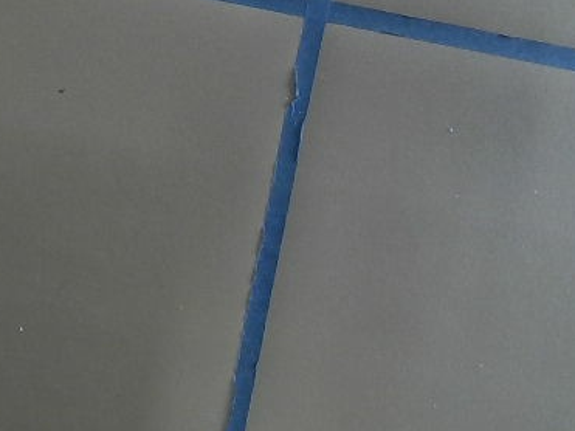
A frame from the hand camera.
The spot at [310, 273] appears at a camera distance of 34.3 centimetres.
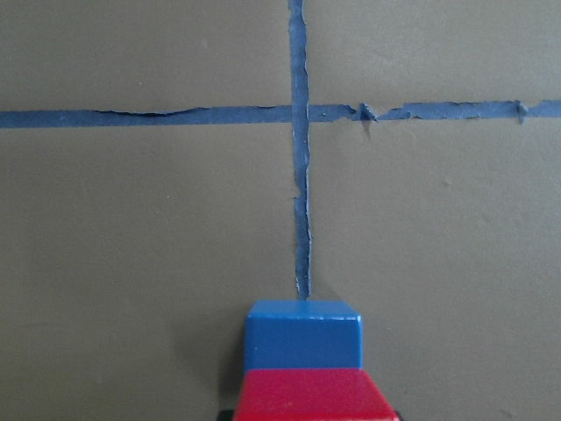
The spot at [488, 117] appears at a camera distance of 23.2 centimetres.
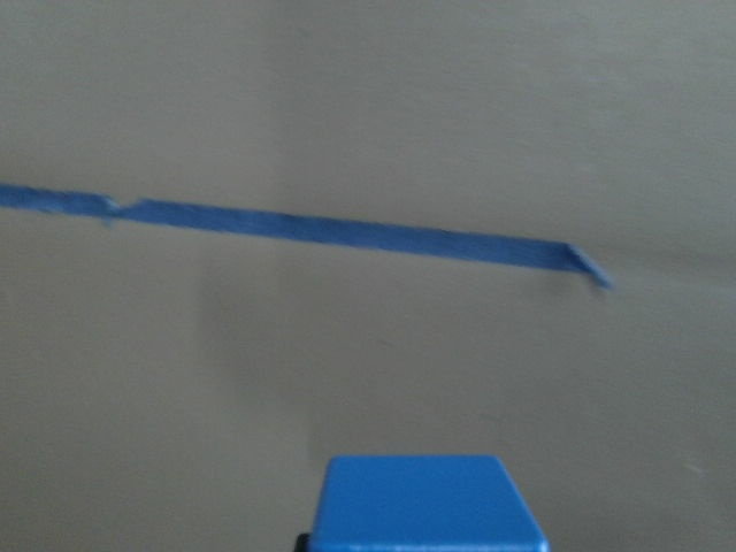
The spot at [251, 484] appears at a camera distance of 20.4 centimetres.
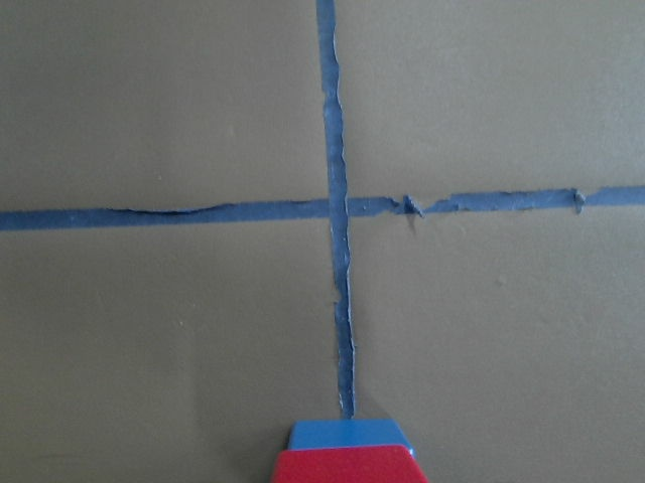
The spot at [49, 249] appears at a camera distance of 23.7 centimetres.
